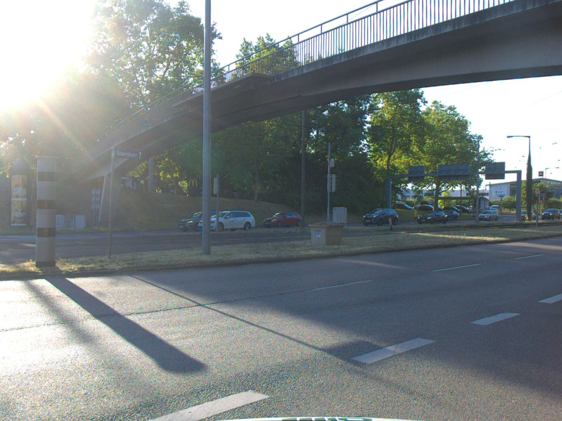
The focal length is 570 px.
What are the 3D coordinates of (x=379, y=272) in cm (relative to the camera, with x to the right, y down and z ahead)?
(246, 147, 1406)

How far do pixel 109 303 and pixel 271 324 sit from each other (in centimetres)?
302

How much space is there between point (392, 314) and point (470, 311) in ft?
4.60

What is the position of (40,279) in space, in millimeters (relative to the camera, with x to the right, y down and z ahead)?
(-4977, 1370, 11893)

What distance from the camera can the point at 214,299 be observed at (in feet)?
32.3

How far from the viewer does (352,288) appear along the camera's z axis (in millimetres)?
11577

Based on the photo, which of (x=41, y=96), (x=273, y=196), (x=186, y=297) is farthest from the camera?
(x=273, y=196)

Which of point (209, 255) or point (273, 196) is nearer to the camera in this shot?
point (209, 255)

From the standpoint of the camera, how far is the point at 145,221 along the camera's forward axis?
5288 centimetres

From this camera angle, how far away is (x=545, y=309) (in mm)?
9356

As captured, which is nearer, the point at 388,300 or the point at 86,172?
the point at 388,300

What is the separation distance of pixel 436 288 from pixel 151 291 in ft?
18.4

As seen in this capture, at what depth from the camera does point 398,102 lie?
7681 centimetres

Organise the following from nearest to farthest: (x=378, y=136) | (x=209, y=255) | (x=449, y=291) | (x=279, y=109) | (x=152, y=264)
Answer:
(x=449, y=291) < (x=152, y=264) < (x=209, y=255) < (x=279, y=109) < (x=378, y=136)

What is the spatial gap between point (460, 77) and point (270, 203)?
50286 mm

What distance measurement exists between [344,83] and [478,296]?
11825 mm

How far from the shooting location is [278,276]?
1295cm

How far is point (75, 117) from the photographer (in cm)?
6301

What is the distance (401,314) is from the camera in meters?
8.70

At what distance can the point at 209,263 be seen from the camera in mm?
14623

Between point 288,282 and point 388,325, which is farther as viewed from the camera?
point 288,282

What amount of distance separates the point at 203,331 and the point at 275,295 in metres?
3.28

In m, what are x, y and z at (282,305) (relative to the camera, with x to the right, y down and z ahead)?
(0.04, 1.49, 9.35)
